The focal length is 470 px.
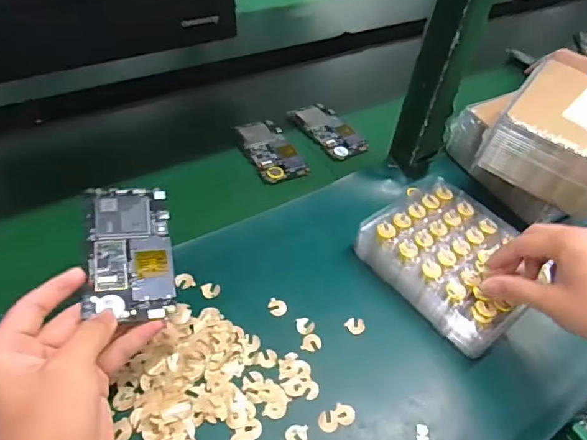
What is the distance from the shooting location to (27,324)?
330 mm

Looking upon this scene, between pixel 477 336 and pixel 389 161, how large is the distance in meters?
0.269

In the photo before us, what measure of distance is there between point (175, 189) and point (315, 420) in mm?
315

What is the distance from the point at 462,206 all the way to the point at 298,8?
86.4cm

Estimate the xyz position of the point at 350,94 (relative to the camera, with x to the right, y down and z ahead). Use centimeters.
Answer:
(25.5, -55.5, 208.0)

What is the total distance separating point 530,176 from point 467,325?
0.198m

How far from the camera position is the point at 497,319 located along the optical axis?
43.0 centimetres

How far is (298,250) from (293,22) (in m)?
0.877

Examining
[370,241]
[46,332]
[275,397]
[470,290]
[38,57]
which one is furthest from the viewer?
[38,57]

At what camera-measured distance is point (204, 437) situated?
37.2 cm

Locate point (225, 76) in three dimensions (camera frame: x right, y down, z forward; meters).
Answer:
(-0.149, -0.319, 1.069)

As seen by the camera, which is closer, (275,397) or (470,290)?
(275,397)

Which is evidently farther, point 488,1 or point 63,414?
point 488,1

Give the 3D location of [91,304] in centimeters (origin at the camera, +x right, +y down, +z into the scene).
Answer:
(-15.1, 6.4, 35.8)

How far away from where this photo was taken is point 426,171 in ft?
2.075

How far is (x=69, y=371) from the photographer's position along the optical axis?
0.289m

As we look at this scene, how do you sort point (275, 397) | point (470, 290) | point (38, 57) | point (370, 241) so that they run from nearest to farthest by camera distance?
point (275, 397), point (470, 290), point (370, 241), point (38, 57)

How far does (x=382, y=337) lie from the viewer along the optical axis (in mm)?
452

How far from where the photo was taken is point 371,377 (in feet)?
1.389

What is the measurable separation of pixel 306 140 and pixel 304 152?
25mm

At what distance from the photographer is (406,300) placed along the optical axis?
0.479 metres

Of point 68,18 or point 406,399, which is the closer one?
point 406,399

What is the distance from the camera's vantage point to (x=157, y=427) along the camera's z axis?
36.9 centimetres
